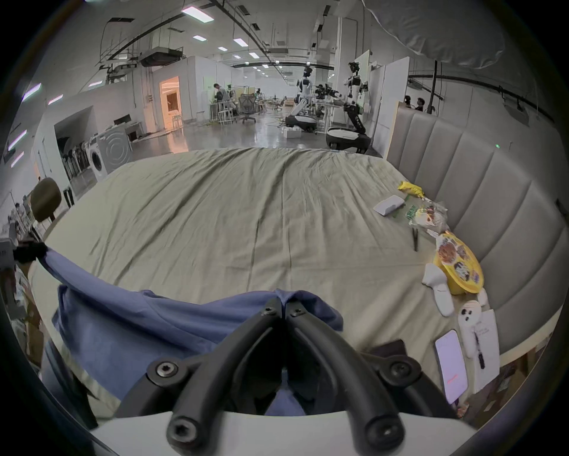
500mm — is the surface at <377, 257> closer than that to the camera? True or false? true
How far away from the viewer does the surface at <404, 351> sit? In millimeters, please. 184
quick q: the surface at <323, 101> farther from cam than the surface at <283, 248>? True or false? true
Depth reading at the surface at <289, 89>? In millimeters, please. 4750
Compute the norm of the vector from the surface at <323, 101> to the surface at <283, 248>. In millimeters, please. 4266
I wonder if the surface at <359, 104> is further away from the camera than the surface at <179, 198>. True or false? true
